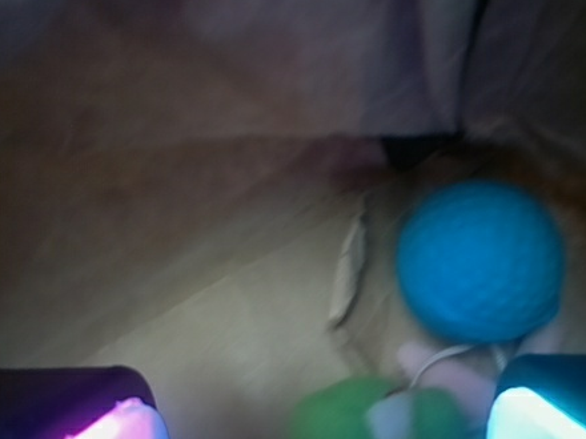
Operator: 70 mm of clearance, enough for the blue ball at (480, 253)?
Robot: Yes
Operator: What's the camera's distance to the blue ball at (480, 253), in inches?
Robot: 3.9 in
